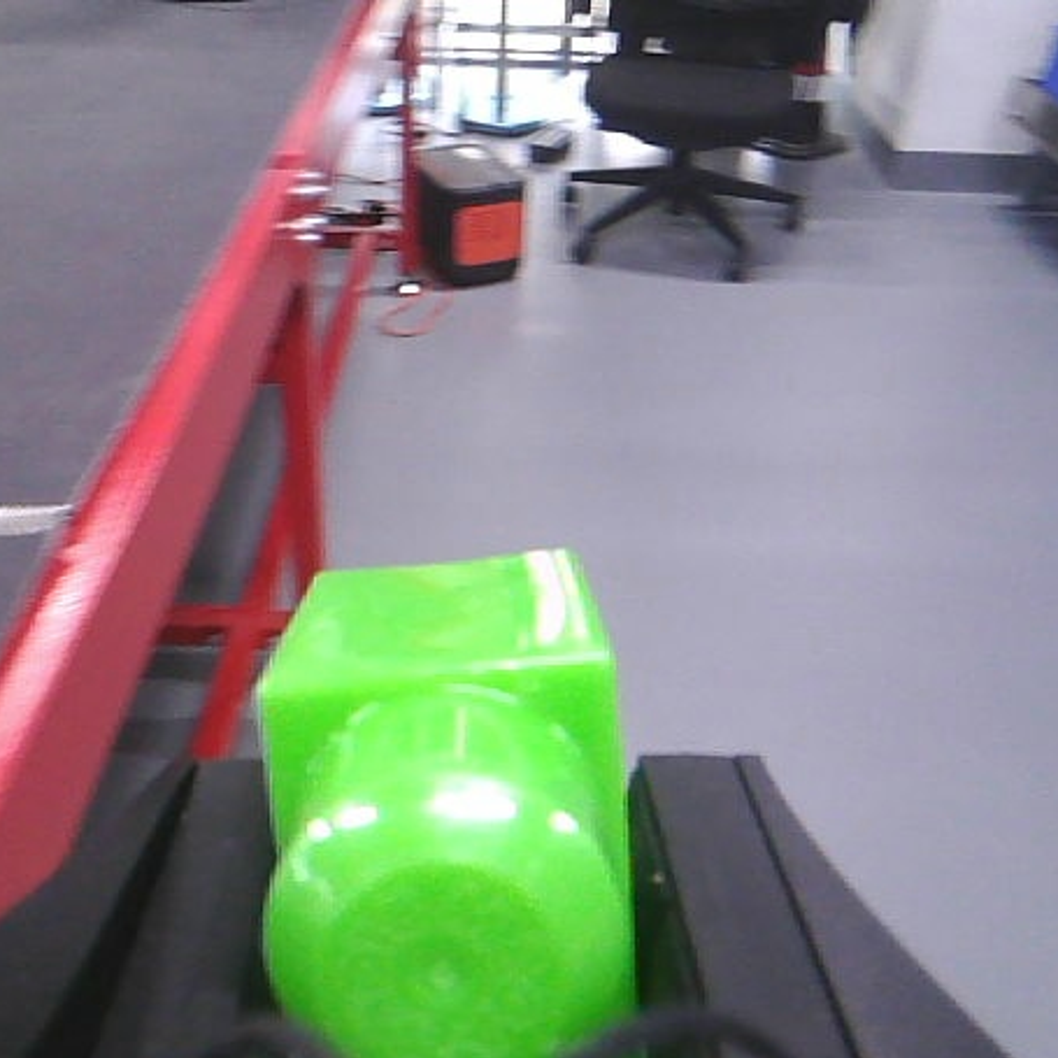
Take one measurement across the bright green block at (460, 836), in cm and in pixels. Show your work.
Real span ≈ 2.9 cm
Edge pixels: (280, 845), (624, 829)
Span in the image = √((624 − 280)² + (845 − 829)²) = 344 px
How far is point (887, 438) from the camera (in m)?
2.245
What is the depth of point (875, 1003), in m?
0.077
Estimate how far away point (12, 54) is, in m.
1.561
